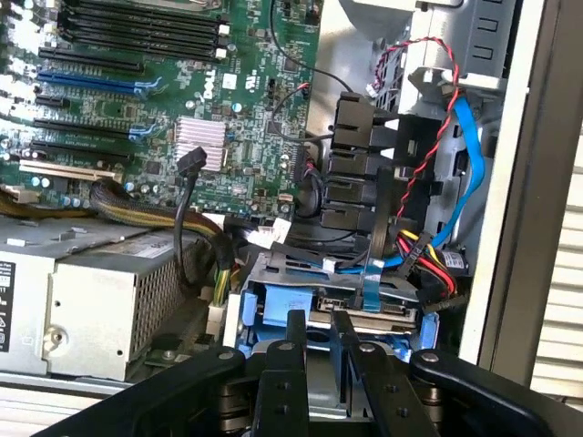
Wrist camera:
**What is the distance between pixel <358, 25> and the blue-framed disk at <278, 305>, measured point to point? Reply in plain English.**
About 22.3 centimeters apart.

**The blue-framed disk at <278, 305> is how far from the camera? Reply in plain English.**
Close to 20.7 centimeters.

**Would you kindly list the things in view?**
Green circuit board, heatsink, metal power supply box, cables, blue plastic frame, black gripper.

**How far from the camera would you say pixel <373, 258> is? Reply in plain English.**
It's roughly 17.3 centimeters from the lens.

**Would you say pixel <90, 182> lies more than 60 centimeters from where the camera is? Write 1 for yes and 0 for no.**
0

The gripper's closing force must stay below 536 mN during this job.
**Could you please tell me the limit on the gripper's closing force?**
The closing force must stay below 536 mN.

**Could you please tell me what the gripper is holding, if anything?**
Nothing that can be clearly seen.

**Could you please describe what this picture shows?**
It shows the inside of an open desktop computer, with a green circuit board, cables and metal parts, and a black gripper reaching in from the bottom edge.

